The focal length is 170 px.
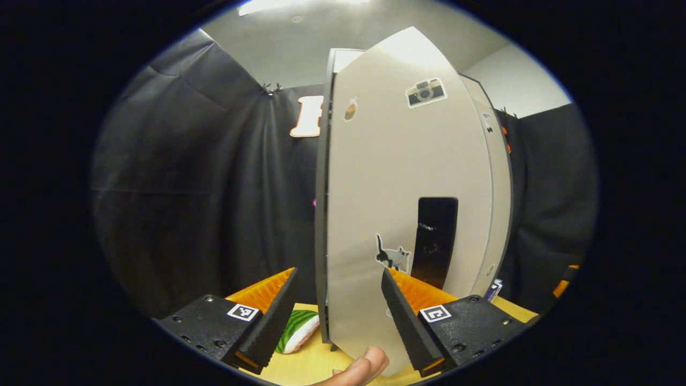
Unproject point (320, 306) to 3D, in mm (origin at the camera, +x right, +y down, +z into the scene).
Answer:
(-50, 277, 297)

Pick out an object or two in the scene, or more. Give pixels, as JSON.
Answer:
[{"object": "green striped watermelon-slice toy", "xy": [298, 331]}]

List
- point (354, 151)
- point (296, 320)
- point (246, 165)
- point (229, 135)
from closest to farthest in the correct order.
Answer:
point (354, 151) < point (296, 320) < point (229, 135) < point (246, 165)

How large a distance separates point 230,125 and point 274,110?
354 mm

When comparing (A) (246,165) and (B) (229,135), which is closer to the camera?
(B) (229,135)

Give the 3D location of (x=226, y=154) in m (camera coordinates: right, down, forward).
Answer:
(-0.440, -0.176, 0.525)

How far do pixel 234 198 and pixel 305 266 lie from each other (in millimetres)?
483

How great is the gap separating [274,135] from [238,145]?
21.9 centimetres

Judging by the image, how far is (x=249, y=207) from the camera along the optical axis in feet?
2.193

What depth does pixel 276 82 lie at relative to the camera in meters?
0.818

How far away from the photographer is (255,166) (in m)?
0.712

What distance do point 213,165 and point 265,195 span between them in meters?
0.318

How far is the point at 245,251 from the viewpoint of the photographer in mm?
612

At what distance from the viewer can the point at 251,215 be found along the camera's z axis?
26.43 inches

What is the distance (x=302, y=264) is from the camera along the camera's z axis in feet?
2.446

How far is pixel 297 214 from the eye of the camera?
75.3cm

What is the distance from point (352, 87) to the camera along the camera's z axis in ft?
0.837

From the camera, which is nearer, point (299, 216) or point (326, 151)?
point (326, 151)
